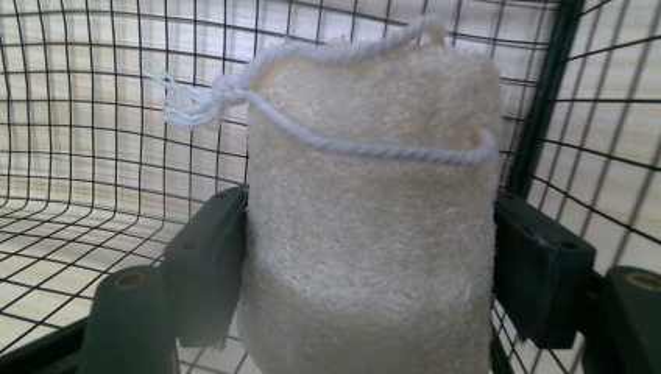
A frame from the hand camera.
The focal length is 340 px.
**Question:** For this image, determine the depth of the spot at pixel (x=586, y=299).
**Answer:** The spot at pixel (x=586, y=299) has a depth from the camera of 6.5 cm.

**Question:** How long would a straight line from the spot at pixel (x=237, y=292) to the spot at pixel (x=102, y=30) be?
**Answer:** Measured point to point, the spot at pixel (x=237, y=292) and the spot at pixel (x=102, y=30) are 13.6 cm apart.

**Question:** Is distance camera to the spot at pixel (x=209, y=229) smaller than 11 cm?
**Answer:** Yep

